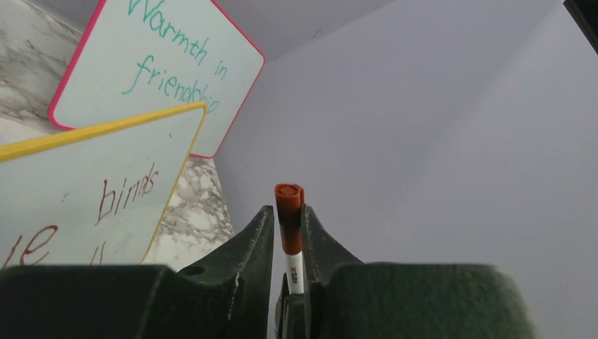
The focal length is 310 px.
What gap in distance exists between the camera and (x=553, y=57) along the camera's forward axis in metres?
0.672

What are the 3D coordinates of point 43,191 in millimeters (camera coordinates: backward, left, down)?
(-180, 154, 11)

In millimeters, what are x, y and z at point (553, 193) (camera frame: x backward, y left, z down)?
(-644, -537, 44)

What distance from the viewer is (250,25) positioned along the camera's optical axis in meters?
0.735

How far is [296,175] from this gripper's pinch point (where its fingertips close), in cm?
68.4

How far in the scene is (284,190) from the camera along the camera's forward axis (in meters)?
0.142

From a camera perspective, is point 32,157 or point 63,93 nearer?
point 32,157

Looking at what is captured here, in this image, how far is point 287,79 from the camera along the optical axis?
2.862 ft

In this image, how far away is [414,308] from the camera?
32 mm

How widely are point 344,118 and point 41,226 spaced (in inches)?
27.61

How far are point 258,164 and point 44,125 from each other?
0.504 meters

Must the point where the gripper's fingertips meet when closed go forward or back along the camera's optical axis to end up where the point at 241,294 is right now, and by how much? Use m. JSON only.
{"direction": "back", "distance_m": 0.085}

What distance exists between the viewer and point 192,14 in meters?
0.524

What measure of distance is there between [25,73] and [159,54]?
0.183 metres

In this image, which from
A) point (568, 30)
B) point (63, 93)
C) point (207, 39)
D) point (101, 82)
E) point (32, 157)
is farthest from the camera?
point (568, 30)

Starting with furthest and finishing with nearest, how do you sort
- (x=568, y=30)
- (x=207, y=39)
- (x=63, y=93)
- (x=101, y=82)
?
(x=568, y=30) > (x=207, y=39) > (x=101, y=82) > (x=63, y=93)

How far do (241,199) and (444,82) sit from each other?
24.16 inches

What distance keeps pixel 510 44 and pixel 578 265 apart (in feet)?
1.644

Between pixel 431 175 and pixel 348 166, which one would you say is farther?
pixel 348 166

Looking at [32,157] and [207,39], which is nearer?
[32,157]

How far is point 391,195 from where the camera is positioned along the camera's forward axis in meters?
0.755

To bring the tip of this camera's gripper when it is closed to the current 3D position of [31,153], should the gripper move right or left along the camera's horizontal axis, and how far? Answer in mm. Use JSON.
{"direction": "left", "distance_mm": 134}

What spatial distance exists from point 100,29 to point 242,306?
488 millimetres

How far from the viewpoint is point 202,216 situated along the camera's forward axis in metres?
0.720

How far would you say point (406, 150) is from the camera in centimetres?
75.4

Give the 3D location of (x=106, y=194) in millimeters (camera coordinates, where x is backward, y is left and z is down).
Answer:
(-255, 164, 18)

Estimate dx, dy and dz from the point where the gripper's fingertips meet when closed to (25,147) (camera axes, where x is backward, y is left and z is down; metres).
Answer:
(-0.003, 0.132, -0.031)
